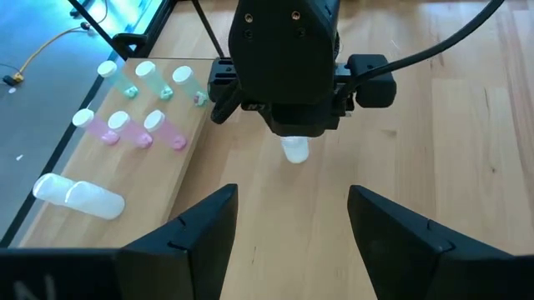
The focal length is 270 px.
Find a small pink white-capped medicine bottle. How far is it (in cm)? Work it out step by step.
Position in the image: (130, 130)
Edges: (112, 115), (149, 145)
Size in the image = sqrt((149 - 112)**2 + (145 - 115)**2) = 48 px
Real size ~ 6.3 cm
Distance from the camera = focal length * real size / size in the image = 270 * 6.3 / 48 = 35.4 cm
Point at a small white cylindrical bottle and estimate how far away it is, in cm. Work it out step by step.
Position in the image: (89, 199)
Edges: (90, 214), (99, 187)
Size in the image = sqrt((99 - 90)**2 + (214 - 187)**2) = 28 px
Real size ~ 3.3 cm
Distance from the camera = focal length * real size / size in the image = 270 * 3.3 / 28 = 31.8 cm
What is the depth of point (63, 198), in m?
0.327
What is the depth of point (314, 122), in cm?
21.9
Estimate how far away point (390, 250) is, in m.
0.076
